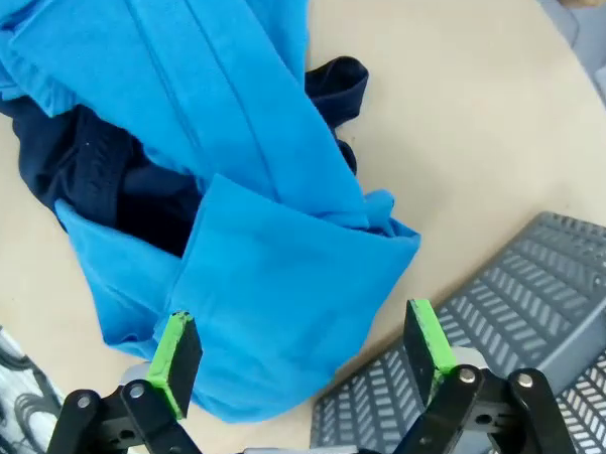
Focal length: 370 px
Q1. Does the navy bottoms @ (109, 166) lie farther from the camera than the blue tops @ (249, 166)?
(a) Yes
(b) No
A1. a

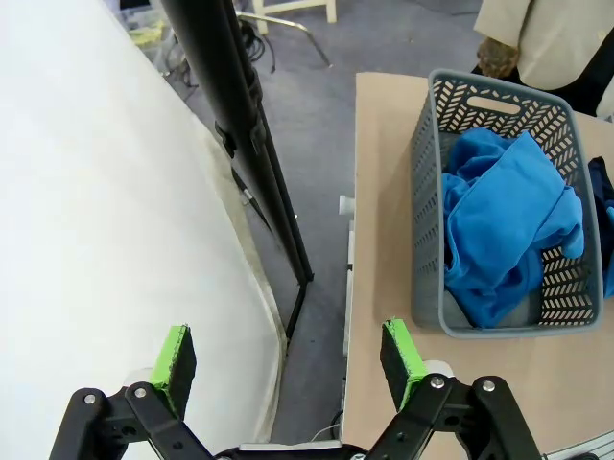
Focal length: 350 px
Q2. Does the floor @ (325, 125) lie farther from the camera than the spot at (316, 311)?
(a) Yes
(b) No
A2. a

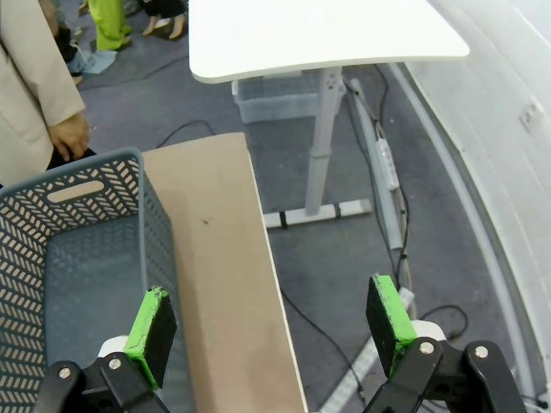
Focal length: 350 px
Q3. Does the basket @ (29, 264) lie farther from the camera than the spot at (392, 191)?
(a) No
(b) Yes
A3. a

